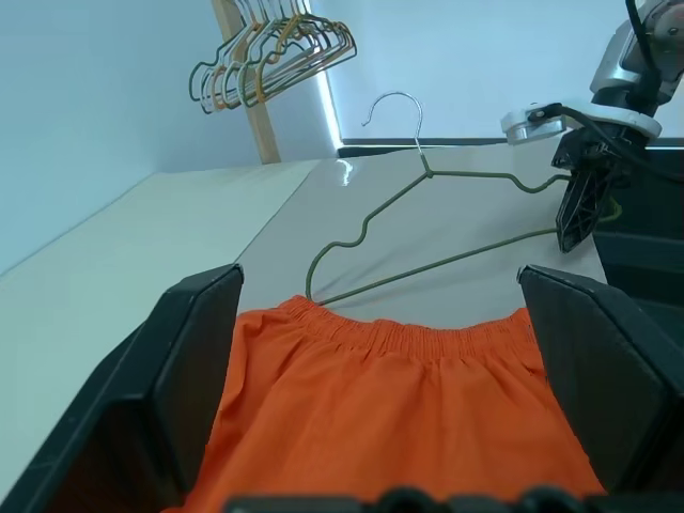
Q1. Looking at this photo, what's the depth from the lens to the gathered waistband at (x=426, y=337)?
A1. around 334 mm

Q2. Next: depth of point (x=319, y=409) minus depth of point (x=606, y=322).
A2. around 220 mm

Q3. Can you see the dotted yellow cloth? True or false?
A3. false

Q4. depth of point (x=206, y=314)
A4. around 77 mm

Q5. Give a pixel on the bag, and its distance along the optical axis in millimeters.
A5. I don't see the bag anywhere in the frame.

